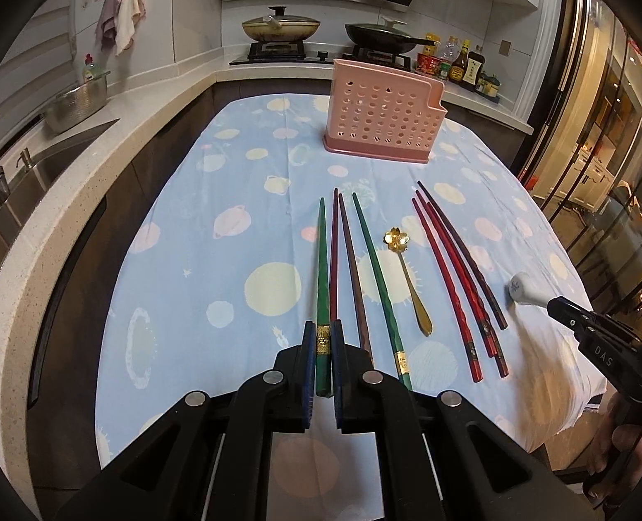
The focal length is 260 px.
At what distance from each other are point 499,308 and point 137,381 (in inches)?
13.87

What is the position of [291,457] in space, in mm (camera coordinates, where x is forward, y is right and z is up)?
(136, -21, -136)

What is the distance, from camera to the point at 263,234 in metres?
0.26

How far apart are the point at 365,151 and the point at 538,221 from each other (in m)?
0.36

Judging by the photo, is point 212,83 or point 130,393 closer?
point 130,393

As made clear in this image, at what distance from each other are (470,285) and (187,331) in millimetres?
279

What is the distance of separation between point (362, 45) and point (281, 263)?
42.11 inches

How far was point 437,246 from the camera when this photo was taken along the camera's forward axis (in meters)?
0.27

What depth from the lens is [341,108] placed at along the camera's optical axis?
31.8 cm

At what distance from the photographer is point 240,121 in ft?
1.41

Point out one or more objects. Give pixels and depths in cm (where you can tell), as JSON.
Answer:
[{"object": "steel bowl", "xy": [80, 103]}, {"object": "green chopstick", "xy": [321, 274]}, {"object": "blue tablecloth", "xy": [190, 224], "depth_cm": 25.6}, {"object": "sink", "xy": [36, 167]}, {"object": "pink perforated utensil holder", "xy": [382, 111], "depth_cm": 31.8}, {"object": "gold flower spoon", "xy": [405, 274], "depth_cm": 24.3}]

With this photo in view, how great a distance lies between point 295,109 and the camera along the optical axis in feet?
1.56

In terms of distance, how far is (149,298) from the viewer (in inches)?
7.75

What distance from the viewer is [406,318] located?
21.3 cm

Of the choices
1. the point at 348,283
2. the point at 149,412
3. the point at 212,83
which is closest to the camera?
the point at 149,412

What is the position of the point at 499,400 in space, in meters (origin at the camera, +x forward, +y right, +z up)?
(0.164, 0.164, -0.129)

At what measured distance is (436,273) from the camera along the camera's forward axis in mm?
248
